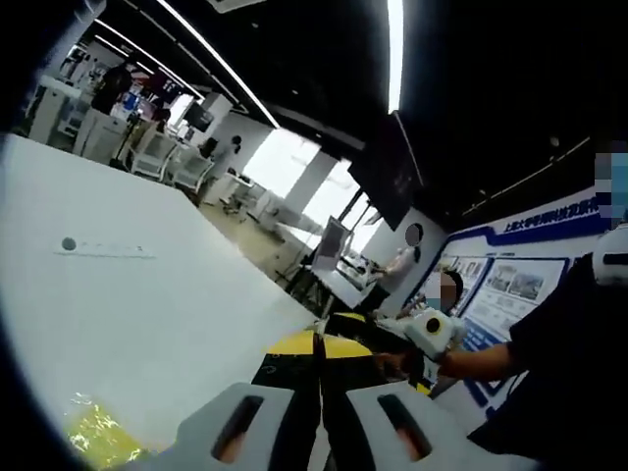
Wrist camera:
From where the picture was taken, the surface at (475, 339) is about 4.4 ft away.
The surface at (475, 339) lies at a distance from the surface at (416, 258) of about 3.9 ft.
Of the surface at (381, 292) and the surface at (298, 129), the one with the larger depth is the surface at (298, 129).
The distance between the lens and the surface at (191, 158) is 7.5 ft.
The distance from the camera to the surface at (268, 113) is 15.2 ft.
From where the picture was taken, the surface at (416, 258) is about 7.4 ft away.
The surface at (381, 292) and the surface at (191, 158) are 9.6 ft apart.
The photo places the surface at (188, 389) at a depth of 0.7 ft.
